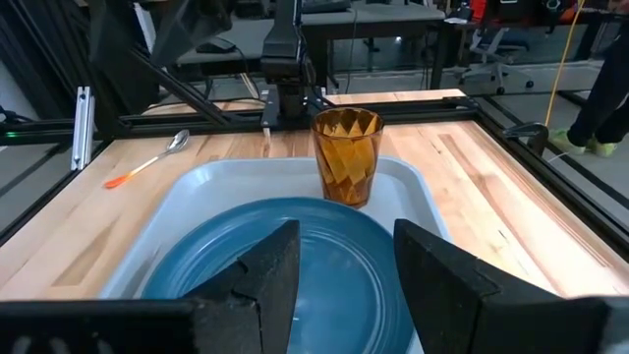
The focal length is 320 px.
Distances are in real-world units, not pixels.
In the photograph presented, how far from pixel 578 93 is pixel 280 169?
11.378 feet

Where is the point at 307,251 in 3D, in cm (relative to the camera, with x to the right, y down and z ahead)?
(-1.6, 8.0, 34.4)

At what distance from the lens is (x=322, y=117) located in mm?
403

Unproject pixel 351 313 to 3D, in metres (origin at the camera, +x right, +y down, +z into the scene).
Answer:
(0.027, 0.124, 0.288)

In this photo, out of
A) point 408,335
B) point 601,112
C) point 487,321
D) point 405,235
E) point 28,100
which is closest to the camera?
point 487,321

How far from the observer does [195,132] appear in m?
0.620

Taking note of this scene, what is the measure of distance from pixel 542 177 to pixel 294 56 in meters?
0.428

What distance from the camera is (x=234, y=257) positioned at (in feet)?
1.082

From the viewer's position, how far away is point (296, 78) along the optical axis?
574 mm

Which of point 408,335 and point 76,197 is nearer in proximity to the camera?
point 408,335

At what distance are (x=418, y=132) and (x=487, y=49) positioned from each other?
3063mm

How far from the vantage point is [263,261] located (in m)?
0.072

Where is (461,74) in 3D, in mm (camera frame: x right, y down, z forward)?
(1420, -1044, 3216)

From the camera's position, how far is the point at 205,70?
2.949 ft

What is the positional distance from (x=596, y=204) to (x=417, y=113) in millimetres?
335

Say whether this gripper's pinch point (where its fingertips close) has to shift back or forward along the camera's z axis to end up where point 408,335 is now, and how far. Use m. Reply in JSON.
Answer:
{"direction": "forward", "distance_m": 0.142}

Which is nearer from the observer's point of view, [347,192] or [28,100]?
[347,192]

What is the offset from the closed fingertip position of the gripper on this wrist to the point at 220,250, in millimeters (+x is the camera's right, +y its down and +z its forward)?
(-115, 57, 219)

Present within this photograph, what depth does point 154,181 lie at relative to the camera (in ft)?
1.622

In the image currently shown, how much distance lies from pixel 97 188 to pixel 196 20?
0.353 metres

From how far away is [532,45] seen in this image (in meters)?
3.055

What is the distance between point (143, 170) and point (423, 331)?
543 millimetres

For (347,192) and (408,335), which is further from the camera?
(347,192)

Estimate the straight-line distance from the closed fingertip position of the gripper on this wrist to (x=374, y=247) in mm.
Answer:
229

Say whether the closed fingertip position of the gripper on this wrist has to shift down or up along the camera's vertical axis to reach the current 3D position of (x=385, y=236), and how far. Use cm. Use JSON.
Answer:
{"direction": "down", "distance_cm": 4.2}

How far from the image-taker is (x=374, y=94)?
0.765 m

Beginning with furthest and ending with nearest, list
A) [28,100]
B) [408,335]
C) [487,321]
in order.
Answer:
[28,100] > [408,335] > [487,321]
